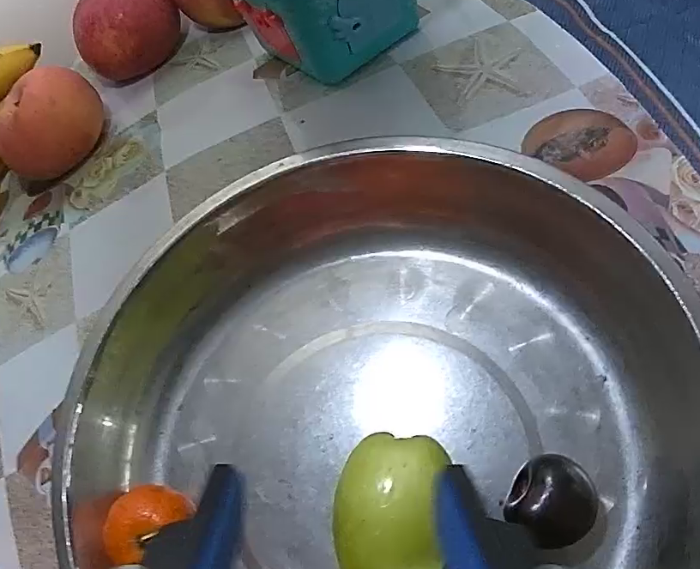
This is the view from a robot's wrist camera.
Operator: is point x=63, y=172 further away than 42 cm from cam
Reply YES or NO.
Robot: NO.
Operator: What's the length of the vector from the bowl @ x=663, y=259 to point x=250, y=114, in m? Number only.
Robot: 0.210
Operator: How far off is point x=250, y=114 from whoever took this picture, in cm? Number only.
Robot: 26.6
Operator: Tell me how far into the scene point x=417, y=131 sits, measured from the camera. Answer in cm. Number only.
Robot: 23.2
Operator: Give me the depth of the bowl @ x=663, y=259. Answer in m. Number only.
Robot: 0.143
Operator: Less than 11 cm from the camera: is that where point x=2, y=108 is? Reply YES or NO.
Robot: NO.
